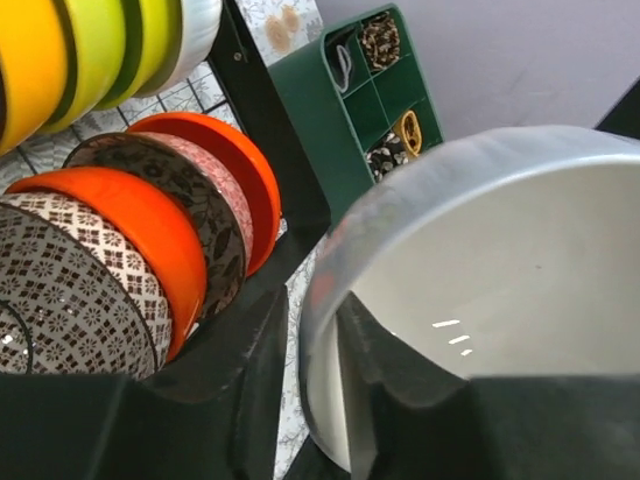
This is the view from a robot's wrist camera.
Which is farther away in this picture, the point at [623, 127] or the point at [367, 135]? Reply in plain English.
That would be the point at [367, 135].
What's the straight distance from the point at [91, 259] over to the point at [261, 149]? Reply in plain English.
They're about 9.5 in apart.
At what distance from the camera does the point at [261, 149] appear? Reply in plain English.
Roughly 15.5 in from the viewpoint.
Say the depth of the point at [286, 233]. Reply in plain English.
Roughly 16.2 in from the viewpoint.
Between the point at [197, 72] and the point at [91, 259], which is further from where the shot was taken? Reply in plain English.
The point at [197, 72] sits farther back.
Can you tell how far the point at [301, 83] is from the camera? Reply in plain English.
That's 16.6 in.
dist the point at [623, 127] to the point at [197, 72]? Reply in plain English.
12.5 in or so.
